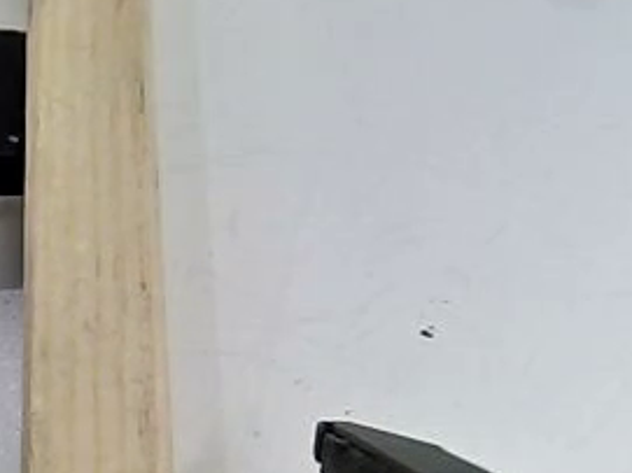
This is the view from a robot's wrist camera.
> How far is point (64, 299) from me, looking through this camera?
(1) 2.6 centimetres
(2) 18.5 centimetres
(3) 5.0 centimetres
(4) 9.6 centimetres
4
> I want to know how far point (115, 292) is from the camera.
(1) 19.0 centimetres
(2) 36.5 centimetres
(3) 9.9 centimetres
3
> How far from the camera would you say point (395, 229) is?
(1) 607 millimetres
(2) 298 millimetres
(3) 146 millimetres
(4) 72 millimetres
3
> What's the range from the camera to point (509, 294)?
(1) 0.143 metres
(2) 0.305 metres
1
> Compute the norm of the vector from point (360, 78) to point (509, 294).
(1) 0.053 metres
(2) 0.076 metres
1
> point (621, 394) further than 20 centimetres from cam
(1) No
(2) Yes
1
